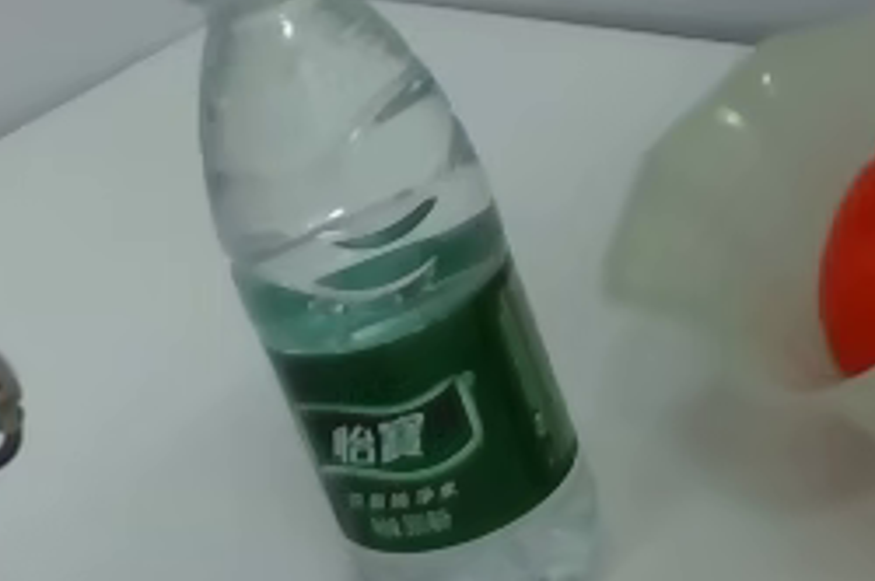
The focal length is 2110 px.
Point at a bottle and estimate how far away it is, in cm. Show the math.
Location: (383, 271)
Edge pixels: (241, 293), (495, 203)
Size in pixels = √((495 − 241)² + (293 − 203)²) = 269 px
Actual size ≈ 5.8 cm
Depth = focal length × actual size / size in pixels = 2110 × 5.8 / 269 = 45.5 cm
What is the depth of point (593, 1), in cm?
80.6
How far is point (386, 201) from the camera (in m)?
0.436
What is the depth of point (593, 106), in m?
0.736
